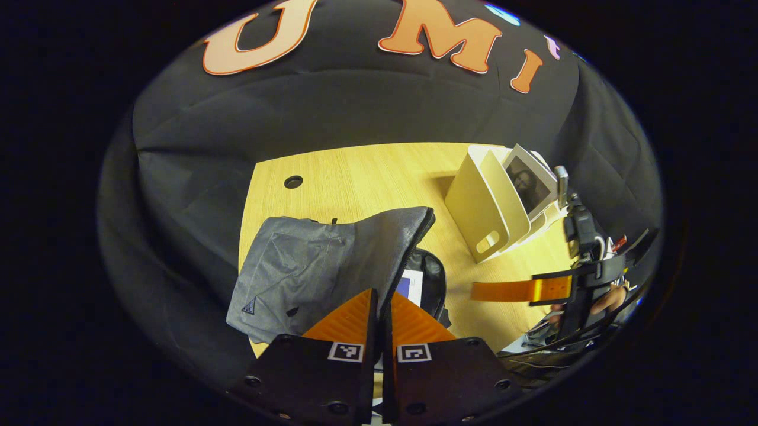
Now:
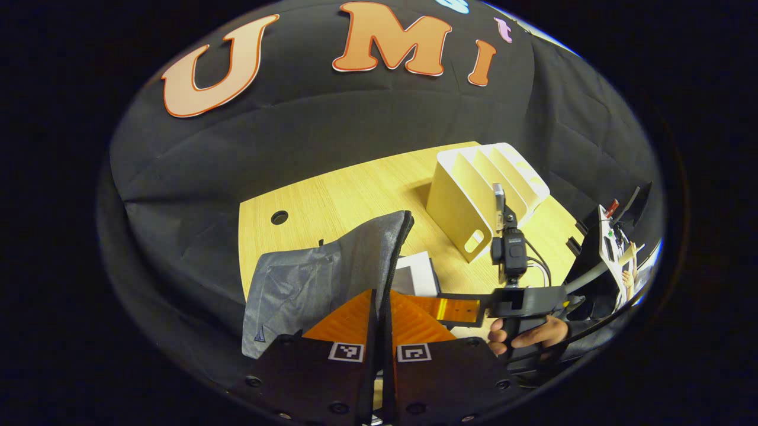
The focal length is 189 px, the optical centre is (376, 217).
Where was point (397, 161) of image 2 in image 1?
[424, 149]
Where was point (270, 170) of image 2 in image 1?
[294, 136]
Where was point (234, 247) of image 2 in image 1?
[240, 208]
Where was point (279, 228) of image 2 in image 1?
[291, 193]
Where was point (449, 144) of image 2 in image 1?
[478, 142]
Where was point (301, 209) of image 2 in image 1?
[318, 177]
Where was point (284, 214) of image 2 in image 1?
[299, 179]
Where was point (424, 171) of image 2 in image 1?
[449, 163]
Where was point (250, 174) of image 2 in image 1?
[273, 136]
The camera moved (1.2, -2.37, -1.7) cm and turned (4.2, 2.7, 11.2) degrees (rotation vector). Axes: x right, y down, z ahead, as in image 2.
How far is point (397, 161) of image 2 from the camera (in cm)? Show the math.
Match in image 1: (424, 149)
Lens distortion: too large to triangulate
Estimated depth ≈ 71.8 cm
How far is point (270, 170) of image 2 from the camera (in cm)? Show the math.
Match in image 1: (294, 136)
Lens distortion: too large to triangulate
Estimated depth ≈ 51.8 cm
